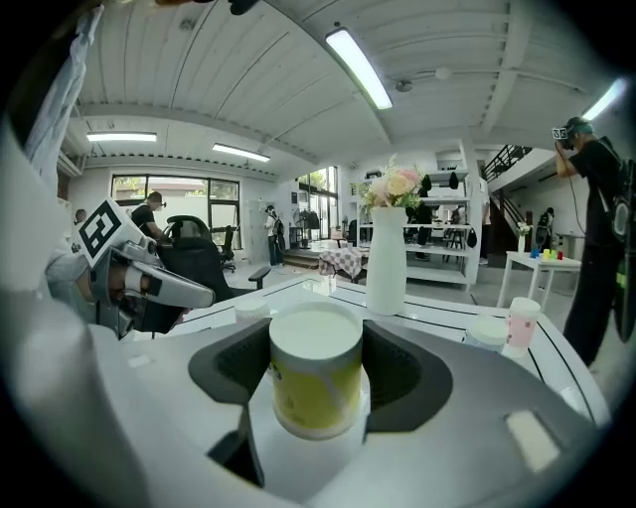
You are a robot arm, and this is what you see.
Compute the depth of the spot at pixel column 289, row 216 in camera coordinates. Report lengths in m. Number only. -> 5.59
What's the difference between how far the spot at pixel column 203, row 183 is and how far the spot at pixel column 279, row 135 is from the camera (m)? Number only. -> 0.93
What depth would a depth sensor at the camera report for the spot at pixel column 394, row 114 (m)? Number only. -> 1.87
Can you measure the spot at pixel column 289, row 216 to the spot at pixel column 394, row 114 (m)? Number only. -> 4.53
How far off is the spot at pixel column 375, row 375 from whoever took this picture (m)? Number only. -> 0.07
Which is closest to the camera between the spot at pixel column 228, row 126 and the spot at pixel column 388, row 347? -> spot at pixel column 388, row 347
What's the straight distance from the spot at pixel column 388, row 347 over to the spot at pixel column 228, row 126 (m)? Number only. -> 3.20
